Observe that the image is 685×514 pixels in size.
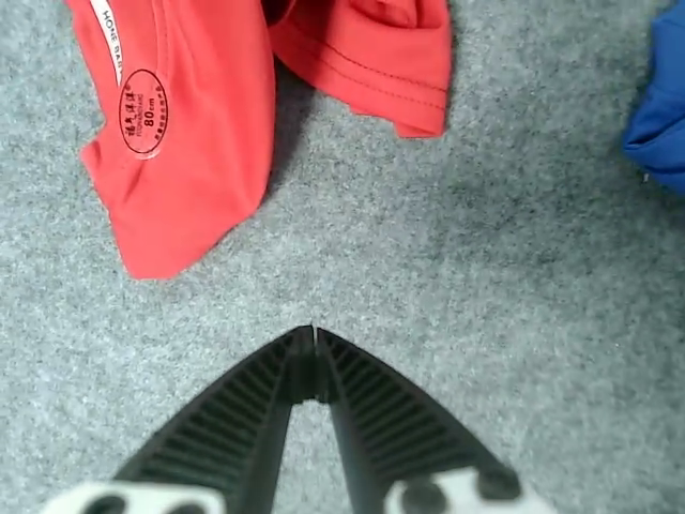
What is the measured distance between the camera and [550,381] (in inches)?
8.09

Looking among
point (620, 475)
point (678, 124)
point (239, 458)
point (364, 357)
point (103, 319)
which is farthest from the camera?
point (103, 319)

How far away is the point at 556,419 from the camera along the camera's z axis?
0.207 metres

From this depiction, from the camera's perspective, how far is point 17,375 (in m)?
0.244

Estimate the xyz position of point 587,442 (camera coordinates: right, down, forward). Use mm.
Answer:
(105, 78, 206)

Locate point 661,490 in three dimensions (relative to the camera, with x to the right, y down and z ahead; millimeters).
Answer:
(136, 99, 203)

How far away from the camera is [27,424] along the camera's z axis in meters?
0.247

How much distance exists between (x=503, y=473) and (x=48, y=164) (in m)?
0.237

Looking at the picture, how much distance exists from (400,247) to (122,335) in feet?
0.459

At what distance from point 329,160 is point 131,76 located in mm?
87

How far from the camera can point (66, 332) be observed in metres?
0.238

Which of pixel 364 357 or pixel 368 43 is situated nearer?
pixel 364 357

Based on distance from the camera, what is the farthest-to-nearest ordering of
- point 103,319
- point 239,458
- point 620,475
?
point 103,319
point 620,475
point 239,458

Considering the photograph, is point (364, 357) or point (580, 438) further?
point (580, 438)

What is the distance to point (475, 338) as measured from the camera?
208 millimetres

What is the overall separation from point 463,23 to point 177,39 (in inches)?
4.49

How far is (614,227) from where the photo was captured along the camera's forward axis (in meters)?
0.196

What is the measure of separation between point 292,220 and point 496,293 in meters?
0.093

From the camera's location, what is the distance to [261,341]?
0.730 feet

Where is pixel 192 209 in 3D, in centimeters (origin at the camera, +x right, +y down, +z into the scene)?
(-6.3, -2.1, 20.6)

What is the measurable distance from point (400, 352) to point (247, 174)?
10.1 centimetres

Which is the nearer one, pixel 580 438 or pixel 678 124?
pixel 678 124

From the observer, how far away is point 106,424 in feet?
0.789
